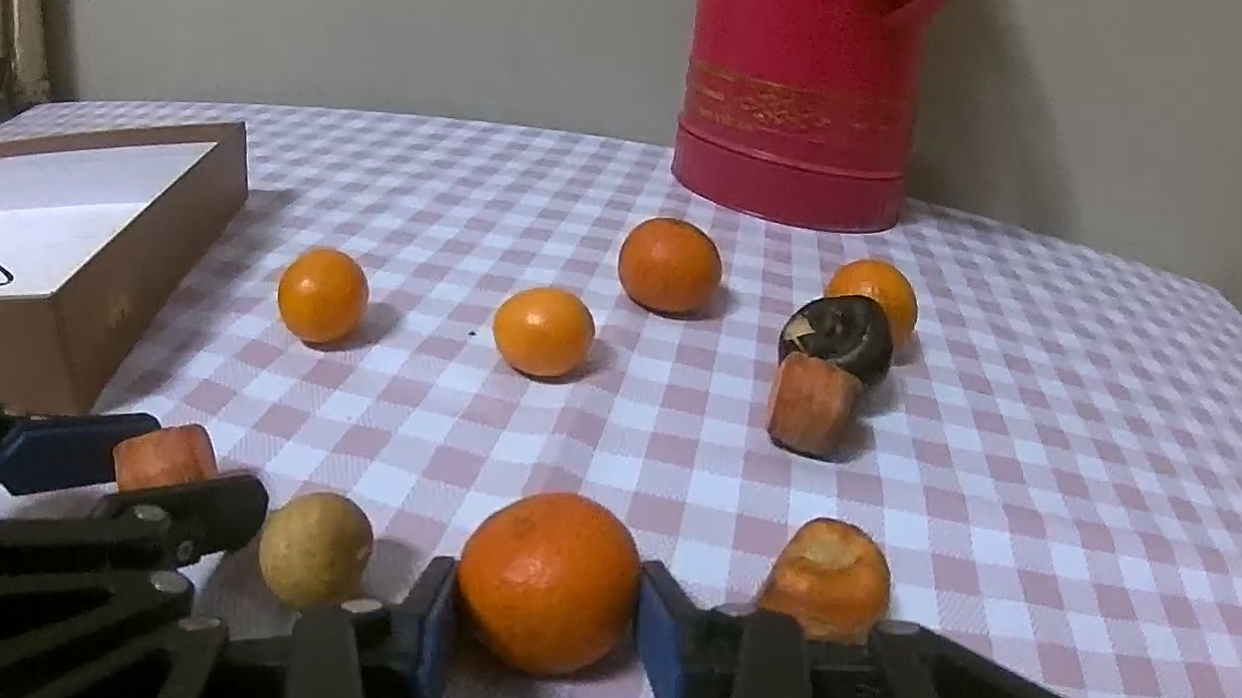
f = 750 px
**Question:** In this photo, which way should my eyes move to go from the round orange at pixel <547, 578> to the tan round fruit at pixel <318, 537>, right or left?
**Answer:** Left

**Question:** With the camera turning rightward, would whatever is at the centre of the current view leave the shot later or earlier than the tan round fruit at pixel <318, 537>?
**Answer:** Later

